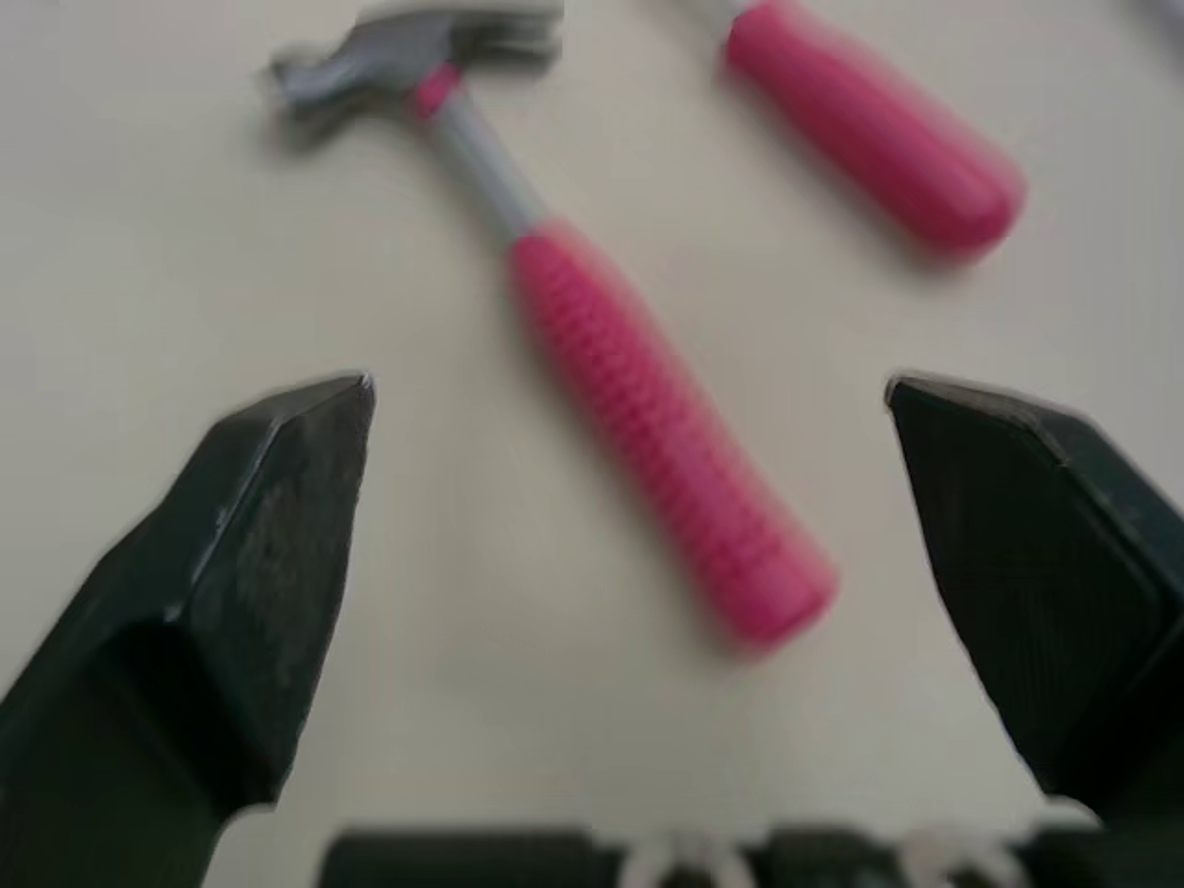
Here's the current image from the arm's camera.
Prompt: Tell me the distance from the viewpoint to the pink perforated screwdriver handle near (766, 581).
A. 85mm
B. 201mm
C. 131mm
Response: C

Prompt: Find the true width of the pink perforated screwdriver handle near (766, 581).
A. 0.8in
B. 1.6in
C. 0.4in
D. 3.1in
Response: A

